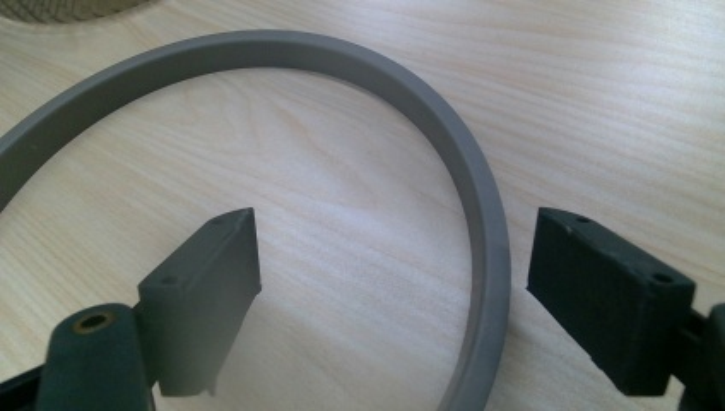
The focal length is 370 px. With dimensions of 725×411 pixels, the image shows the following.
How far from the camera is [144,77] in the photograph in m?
0.178

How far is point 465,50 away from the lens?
0.586 feet

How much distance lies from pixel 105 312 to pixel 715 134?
0.667 feet

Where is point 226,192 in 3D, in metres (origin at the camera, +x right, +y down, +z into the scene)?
(-0.055, -0.005, 0.151)

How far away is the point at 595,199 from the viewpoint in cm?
13.5

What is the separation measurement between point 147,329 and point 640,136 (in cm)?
17.6

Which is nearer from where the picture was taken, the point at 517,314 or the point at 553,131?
the point at 517,314

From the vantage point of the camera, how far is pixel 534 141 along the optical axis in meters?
0.149

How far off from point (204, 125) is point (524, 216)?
141mm

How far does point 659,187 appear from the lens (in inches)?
5.31

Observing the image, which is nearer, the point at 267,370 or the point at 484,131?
the point at 267,370

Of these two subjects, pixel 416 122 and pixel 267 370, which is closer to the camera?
pixel 267 370

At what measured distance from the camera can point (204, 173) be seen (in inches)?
6.15

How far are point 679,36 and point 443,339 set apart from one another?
0.587 ft

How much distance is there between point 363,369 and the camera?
0.114 metres

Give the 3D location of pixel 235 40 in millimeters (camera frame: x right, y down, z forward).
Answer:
(-60, -78, 177)

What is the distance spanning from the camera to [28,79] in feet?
0.651

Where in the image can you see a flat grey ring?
[359, 77]
